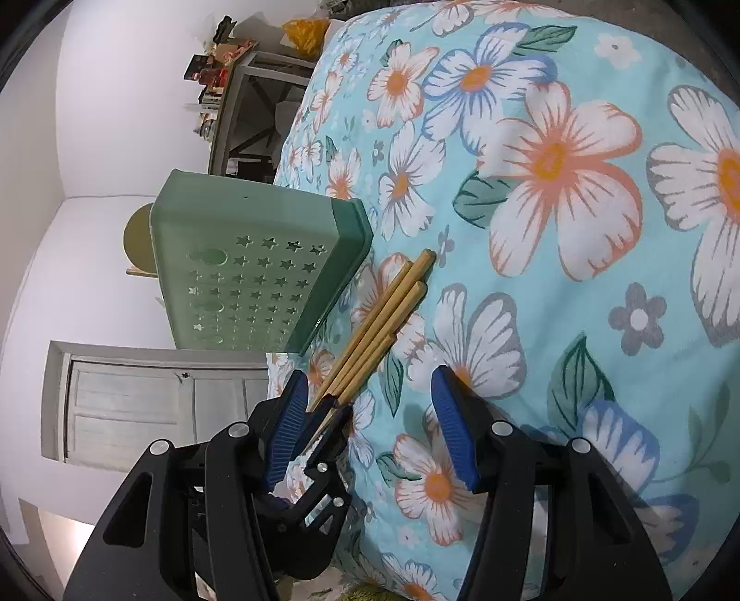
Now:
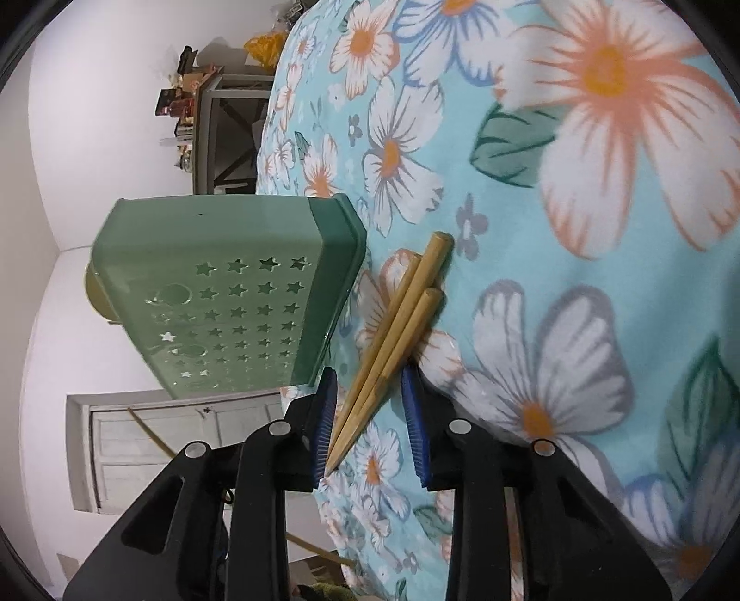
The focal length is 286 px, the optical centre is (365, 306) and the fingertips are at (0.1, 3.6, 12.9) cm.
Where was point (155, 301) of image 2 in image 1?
[195, 259]
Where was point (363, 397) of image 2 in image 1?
[350, 360]
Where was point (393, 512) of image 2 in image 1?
[360, 462]
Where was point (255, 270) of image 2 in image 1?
[282, 248]
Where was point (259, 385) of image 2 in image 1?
[256, 347]
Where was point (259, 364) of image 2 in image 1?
[262, 327]
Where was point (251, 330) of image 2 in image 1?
[265, 297]
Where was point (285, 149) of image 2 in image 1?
[313, 147]
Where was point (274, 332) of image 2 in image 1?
[283, 301]
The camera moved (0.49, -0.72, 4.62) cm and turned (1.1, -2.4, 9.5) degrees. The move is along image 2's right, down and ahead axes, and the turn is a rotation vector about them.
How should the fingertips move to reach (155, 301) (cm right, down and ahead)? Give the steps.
In image 1: (195, 259)
Lens distortion: too large to triangulate
Estimated depth ≈ 13.0 cm
Right of the camera ≈ -12.0 cm
Down from the camera ≈ -0.3 cm
From the fingertips = (right, down, depth) - fingertips = (-12.0, -0.3, 13.0) - (0.1, 3.6, 12.9) = (-12.1, -3.9, 0.1) cm
If I closed now, would that point be between the fingertips? no
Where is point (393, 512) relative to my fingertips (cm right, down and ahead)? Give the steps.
In image 1: (360, 462)
Lens distortion: too large to triangulate
Estimated depth ≈ 14.1 cm
Right of the camera ≈ 1.7 cm
Down from the camera ≈ 12.6 cm
From the fingertips = (right, down, depth) - fingertips = (1.7, 12.6, 14.1) - (0.1, 3.6, 12.9) = (1.6, 9.0, 1.2) cm
If I closed now, would that point be between the fingertips? no
